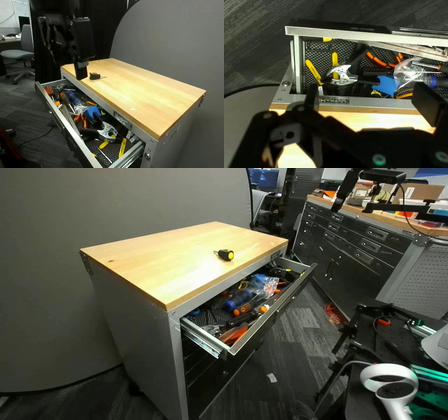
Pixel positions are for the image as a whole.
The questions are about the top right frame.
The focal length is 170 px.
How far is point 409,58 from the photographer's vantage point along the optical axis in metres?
0.47

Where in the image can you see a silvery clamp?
(345, 78)

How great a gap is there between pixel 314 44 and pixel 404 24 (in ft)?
3.17

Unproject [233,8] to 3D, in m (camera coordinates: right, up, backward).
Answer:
(-0.661, 0.489, -1.137)

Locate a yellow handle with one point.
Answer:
(313, 70)

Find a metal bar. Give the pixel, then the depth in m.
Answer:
(418, 50), 0.446 m

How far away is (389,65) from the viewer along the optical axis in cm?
47.0

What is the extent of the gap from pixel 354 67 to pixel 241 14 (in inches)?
41.48

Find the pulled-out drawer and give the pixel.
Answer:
[355, 35]

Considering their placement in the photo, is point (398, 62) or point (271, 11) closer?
point (398, 62)

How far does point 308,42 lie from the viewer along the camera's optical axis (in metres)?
0.43

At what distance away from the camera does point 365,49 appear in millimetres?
431

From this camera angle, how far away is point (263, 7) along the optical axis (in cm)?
112.9

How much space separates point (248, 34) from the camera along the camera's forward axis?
122.0 centimetres

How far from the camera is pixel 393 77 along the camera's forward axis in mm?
470

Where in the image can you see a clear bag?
(405,72)

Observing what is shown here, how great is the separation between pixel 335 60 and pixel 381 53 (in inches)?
4.90

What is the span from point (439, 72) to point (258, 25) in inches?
45.00

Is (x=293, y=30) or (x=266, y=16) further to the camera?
(x=266, y=16)

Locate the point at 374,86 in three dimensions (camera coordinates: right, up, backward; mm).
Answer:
(108, -8, -477)

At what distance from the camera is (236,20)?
46.13 inches
